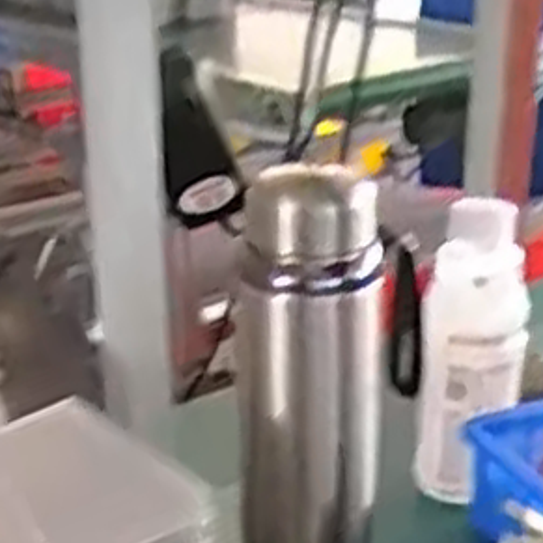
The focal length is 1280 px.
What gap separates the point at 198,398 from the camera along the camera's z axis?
987mm

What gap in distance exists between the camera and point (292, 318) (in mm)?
674

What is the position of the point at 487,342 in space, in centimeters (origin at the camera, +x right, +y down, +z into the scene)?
(13.6, 4.5, 79.8)

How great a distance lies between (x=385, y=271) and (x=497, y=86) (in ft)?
1.06

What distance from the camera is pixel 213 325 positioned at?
3.107ft

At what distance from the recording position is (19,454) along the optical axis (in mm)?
647

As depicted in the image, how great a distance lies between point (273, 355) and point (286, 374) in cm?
1.7

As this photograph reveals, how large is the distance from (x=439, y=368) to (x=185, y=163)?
218mm

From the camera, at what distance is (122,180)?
834mm

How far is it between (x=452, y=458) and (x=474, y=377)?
0.06 m

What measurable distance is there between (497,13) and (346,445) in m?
0.38

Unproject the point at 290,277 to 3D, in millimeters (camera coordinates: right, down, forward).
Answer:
(10, 3, 670)

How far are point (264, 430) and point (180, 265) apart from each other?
21.2 cm

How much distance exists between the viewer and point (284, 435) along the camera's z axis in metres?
0.70

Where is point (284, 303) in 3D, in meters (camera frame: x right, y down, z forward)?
(0.007, 0.017, 0.670)

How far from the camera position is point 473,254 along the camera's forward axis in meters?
0.81

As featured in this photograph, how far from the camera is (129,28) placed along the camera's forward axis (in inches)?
30.06

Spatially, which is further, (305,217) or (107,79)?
(107,79)

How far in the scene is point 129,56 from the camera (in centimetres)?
77.7
